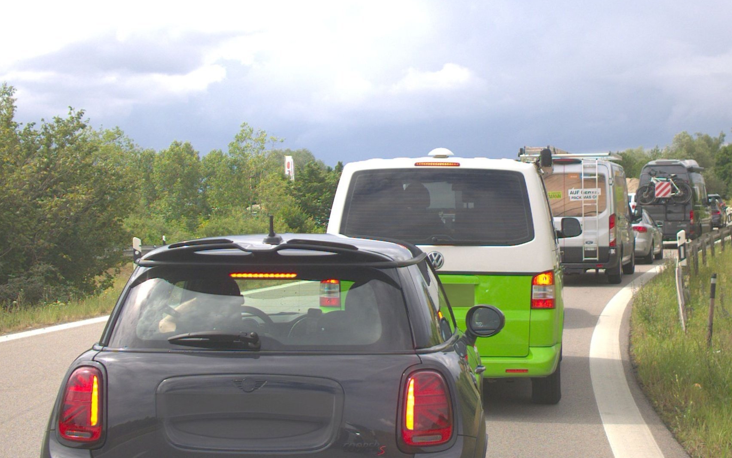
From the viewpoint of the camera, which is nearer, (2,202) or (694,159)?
(2,202)

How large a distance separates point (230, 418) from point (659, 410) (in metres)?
6.67

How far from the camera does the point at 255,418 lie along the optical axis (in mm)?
5252

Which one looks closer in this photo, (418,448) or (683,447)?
(418,448)

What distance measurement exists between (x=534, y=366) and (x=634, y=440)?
1074mm

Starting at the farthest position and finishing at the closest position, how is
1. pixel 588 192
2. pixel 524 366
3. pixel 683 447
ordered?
pixel 588 192 → pixel 524 366 → pixel 683 447

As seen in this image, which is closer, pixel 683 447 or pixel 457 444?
pixel 457 444

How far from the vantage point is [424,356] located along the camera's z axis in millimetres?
5301

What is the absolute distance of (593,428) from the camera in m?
10.4

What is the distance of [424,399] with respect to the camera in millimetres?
5293

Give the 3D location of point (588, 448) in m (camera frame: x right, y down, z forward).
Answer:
(1.45, 1.42, 9.55)

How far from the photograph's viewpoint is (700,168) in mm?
47379

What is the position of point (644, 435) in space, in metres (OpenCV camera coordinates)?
(1.92, 1.41, 10.10)

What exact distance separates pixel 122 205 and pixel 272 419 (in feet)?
97.0

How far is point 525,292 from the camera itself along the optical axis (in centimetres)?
1074

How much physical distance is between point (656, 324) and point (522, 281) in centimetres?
828

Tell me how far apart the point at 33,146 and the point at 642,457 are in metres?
23.6

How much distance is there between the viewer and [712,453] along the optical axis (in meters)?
9.33

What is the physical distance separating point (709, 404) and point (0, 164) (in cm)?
2082

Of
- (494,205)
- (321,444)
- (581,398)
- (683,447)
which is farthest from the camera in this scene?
(494,205)

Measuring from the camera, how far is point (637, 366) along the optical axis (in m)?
14.5

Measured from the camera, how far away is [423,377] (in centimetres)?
523

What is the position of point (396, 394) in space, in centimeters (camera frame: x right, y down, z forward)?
(11, 59, 528)
